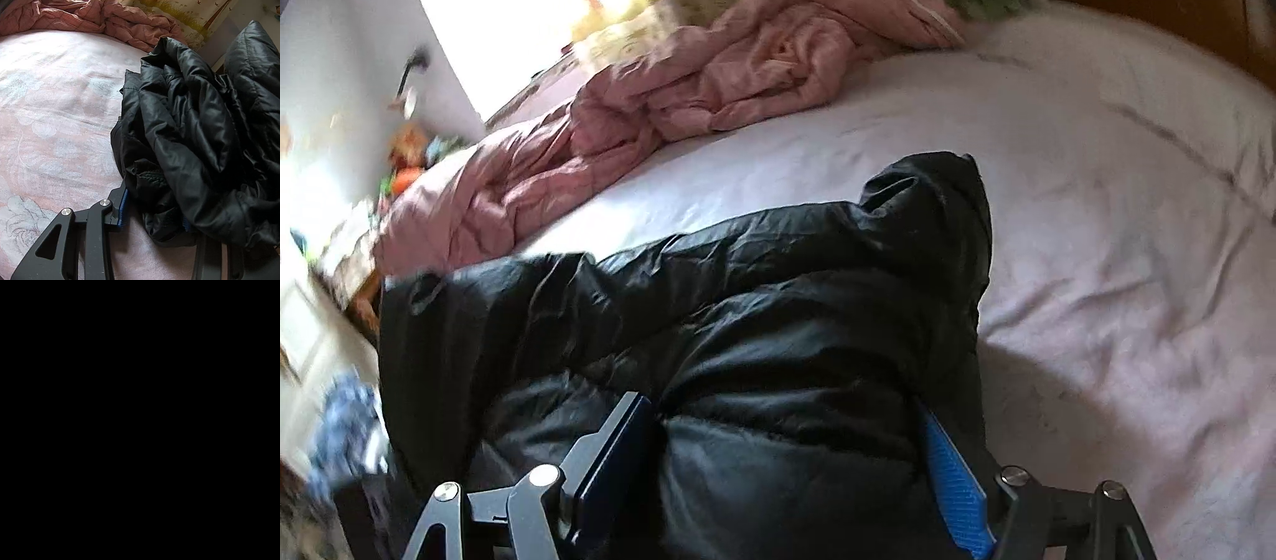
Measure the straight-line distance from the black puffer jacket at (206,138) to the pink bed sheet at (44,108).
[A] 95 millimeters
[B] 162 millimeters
B

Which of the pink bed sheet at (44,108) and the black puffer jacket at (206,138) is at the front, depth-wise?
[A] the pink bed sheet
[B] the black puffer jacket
B

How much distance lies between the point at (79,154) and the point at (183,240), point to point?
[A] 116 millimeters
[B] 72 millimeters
A

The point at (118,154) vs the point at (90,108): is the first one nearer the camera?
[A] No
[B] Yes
B

